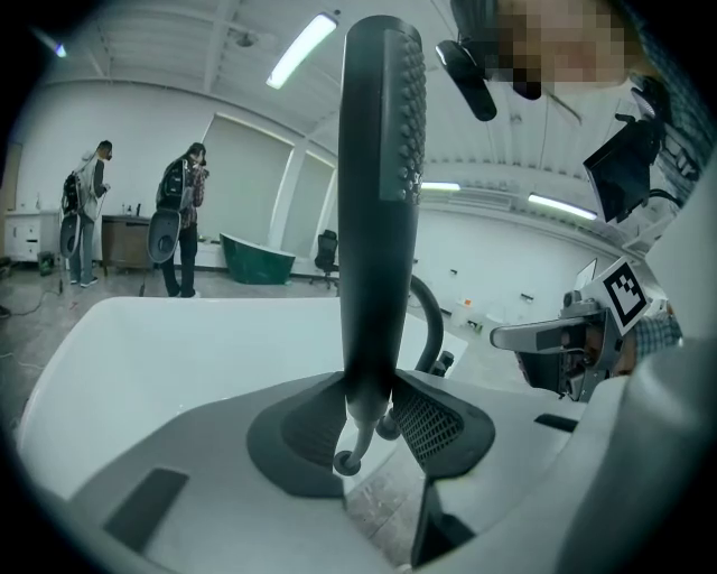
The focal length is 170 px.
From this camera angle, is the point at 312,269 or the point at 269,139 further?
the point at 312,269

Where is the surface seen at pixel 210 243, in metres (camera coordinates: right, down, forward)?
(-2.454, -0.690, 2.149)

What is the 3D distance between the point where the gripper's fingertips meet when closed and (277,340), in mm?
793

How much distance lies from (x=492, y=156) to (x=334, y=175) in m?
3.02

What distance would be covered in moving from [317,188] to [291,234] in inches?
43.67

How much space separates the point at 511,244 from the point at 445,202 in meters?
1.79

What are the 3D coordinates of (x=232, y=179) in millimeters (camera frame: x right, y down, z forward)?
(-2104, -1734, 2079)

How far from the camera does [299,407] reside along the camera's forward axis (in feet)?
0.24

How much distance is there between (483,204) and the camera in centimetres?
284.5

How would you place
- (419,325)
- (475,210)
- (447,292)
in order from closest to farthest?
(419,325), (475,210), (447,292)

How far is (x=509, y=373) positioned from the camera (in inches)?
64.55

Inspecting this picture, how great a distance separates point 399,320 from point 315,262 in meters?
3.40

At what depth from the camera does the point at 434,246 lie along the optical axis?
4.11 metres

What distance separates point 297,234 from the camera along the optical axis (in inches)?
127.95

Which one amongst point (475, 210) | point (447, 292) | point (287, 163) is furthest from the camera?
point (447, 292)

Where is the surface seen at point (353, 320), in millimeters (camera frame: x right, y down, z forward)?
(-4, 16, 80)

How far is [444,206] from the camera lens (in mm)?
3601

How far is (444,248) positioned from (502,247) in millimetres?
1364

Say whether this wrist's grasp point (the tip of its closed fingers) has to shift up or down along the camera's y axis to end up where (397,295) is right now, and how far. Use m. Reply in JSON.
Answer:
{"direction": "up", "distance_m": 0.049}

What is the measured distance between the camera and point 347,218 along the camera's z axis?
7.1 centimetres

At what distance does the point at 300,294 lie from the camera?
253.3 cm

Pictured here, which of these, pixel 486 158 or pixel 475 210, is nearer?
pixel 486 158

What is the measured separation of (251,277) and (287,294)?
0.61 m

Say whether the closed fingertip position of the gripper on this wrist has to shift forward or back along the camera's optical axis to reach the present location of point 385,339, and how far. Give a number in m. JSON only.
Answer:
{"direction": "back", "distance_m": 0.029}

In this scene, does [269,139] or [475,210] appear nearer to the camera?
[269,139]

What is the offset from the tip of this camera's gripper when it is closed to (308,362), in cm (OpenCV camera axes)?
(-31.0, 37.8, 77.6)

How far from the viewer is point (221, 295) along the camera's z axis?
1.69 metres
